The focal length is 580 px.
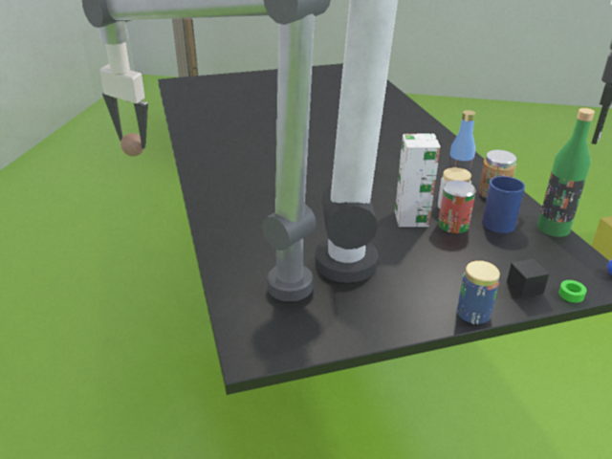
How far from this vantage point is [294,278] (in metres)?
1.170

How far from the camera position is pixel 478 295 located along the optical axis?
108.3 centimetres

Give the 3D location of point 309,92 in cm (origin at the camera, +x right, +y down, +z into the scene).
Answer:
(0.6, -22.8, 96.4)

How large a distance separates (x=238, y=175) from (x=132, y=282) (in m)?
1.119

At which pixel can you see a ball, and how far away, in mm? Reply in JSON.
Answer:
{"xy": [131, 144], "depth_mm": 1377}

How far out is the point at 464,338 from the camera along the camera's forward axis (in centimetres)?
111.1

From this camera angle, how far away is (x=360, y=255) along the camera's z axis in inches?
48.68

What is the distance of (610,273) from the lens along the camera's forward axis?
1248mm

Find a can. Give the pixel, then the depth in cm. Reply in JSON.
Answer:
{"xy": [456, 207], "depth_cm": 134.8}

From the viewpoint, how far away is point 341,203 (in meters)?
1.158

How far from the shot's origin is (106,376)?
2.074 metres

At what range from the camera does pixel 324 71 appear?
7.927ft

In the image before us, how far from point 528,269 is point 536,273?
20 mm

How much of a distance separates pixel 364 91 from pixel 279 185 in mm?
227

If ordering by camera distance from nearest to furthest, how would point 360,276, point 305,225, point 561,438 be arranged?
point 305,225, point 360,276, point 561,438

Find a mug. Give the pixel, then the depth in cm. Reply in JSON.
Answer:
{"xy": [503, 204], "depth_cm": 135.5}

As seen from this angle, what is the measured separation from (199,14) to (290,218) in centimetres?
39.3

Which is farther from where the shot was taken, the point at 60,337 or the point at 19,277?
the point at 19,277

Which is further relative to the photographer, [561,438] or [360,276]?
[561,438]

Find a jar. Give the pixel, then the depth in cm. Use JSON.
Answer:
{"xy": [496, 167], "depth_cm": 147.1}

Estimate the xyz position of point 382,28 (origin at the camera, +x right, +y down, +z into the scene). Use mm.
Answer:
(128, -338, 974)
